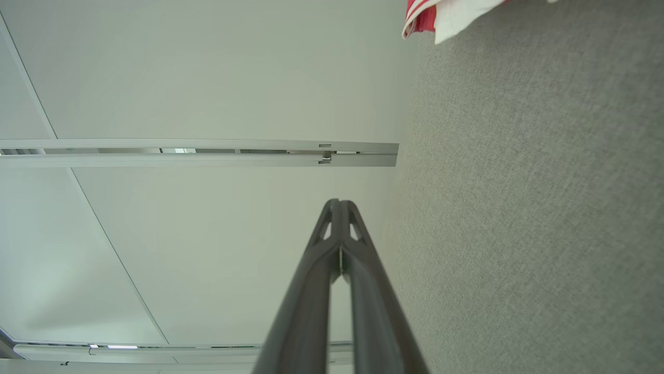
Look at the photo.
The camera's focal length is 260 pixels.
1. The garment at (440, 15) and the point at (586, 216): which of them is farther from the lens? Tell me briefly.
I'd go with the garment at (440, 15).
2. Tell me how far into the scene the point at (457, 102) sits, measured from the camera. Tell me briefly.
I'd estimate 0.232 m.
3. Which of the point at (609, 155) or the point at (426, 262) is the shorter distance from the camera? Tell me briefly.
The point at (609, 155) is closer.
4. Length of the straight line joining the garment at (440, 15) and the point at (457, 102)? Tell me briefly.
That's roughly 0.085 m.
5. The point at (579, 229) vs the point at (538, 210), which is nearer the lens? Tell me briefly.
The point at (579, 229), it seems.
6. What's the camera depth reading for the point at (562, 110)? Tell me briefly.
I'd say 0.130 m.
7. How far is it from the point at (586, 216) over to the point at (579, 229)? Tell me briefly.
About 0.008 m, straight-line.
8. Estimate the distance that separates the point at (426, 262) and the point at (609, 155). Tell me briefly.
The distance is about 0.219 m.
